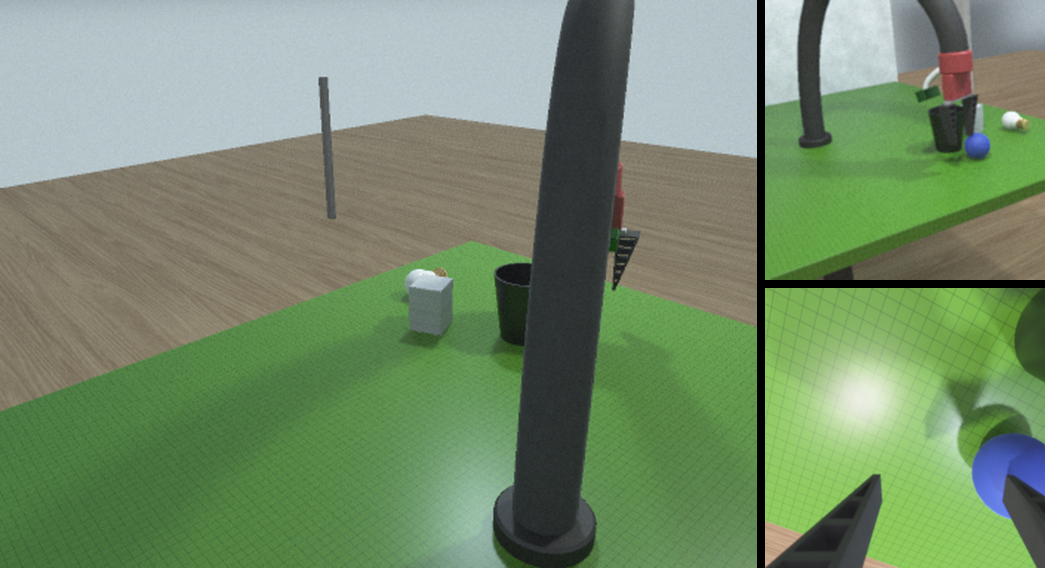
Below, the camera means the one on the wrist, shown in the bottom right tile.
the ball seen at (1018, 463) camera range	3.9 inches
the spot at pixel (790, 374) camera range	5.9 inches
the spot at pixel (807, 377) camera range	5.9 inches
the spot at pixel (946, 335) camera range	4.9 inches
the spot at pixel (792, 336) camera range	5.5 inches
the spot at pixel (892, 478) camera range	6.8 inches
